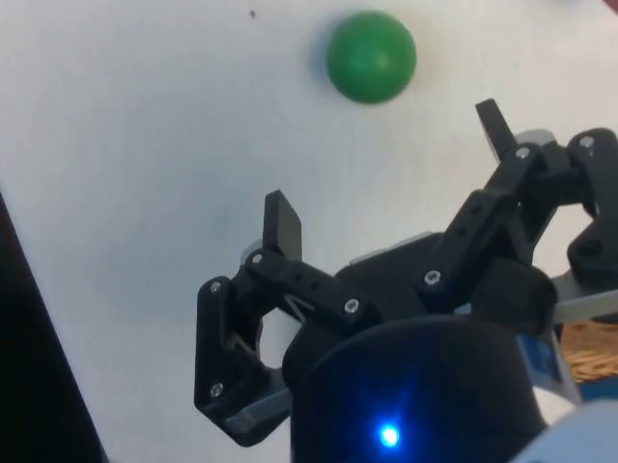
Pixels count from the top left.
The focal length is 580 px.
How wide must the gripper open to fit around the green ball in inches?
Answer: 1.7 inches
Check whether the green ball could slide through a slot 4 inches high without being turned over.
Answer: yes
